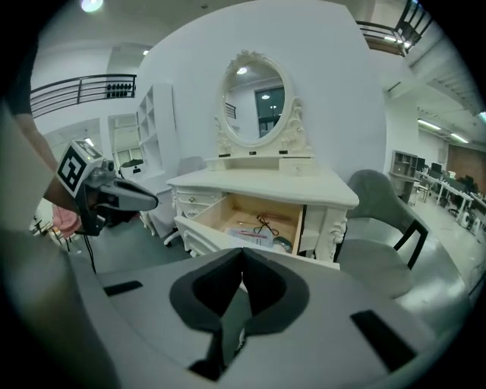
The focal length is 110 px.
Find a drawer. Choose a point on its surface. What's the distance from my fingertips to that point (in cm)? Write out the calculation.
Where the fingertips would meet: pixel (235, 246), depth ~ 10.7 cm
Drawer: pixel (237, 211), depth ~ 52.1 cm
Ahead = object depth - fingertip depth = 52.1 - 10.7 = 41.4 cm
Right of the fingertips ~ -1.5 cm
Down from the fingertips ~ 3.3 cm
Distance = sqrt(ahead**2 + right**2 + down**2) = sqrt(41.4**2 + (-1.5)**2 + 3.3**2) = 41.6 cm
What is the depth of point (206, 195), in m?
0.556
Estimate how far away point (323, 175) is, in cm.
46.7
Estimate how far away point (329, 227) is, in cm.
31.1
